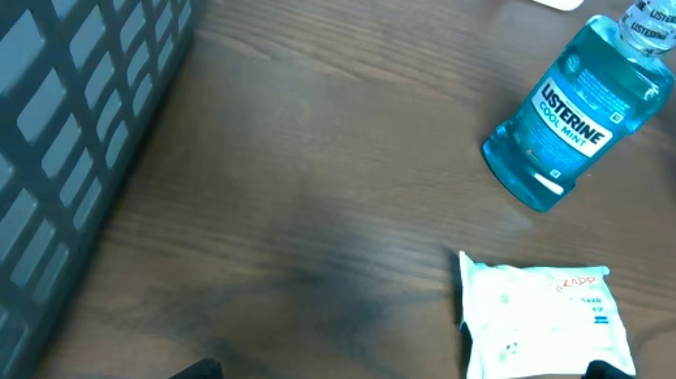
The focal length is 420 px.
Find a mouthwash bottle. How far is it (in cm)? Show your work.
Position in the image: (581, 112)
Opposite edges: (561, 52), (643, 123)
Apparent span = sqrt((643 - 561)**2 + (123 - 52)**2) = 108 px
Actual span ~ 6.6 cm
Depth = focal length * actual span / apparent span = 420 * 6.6 / 108 = 25.7 cm
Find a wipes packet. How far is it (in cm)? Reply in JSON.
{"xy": [546, 324], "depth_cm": 27.0}
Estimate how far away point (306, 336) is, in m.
0.250
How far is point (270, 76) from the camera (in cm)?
33.2
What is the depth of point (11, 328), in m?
0.165
